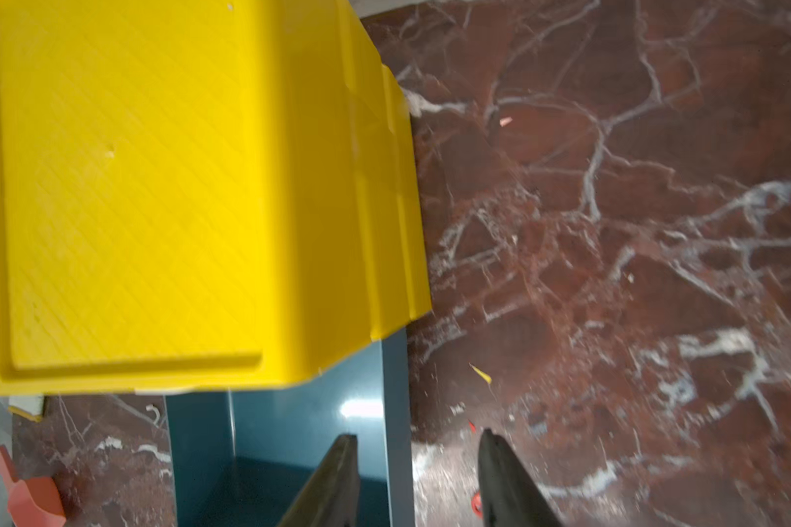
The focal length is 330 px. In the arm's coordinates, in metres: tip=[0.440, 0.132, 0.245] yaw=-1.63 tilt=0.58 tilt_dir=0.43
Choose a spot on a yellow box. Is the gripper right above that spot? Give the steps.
Yellow box: at (203, 217)
Going straight down, the gripper lands at: (489, 326)
Gap right in the picture ≈ -0.098 m
Gap up in the picture ≈ 0.067 m
Picture right, in the arm's axes = (cos(yaw), sin(yaw)) = (cos(-1.63), sin(-1.63)) = (-0.059, -0.998)
Picture up, in the arm's axes = (-sin(yaw), cos(yaw)) = (0.998, -0.059)
Move = gap right × picture right + gap up × picture up = -0.098 × (-0.059, -0.998) + 0.067 × (0.998, -0.059) = (0.073, 0.094) m
Goal = tip + move = (0.440, 0.132) + (0.073, 0.094) = (0.513, 0.226) m
Length of the move = √(0.073² + 0.094²) = 0.119 m
Lined up (within 0.02 m)? 0.119 ≥ 0.02, so no
